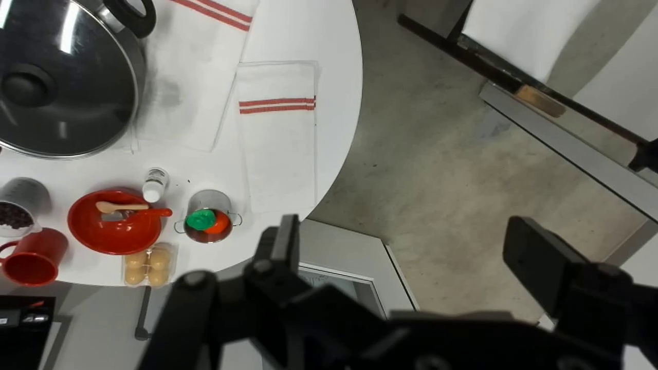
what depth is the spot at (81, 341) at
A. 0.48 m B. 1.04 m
B. 1.04 m
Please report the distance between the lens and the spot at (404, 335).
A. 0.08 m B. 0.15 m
A. 0.08 m
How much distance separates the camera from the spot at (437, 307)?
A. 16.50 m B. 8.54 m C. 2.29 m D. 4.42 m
C. 2.29 m
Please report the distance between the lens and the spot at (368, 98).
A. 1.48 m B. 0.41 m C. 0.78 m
A. 1.48 m
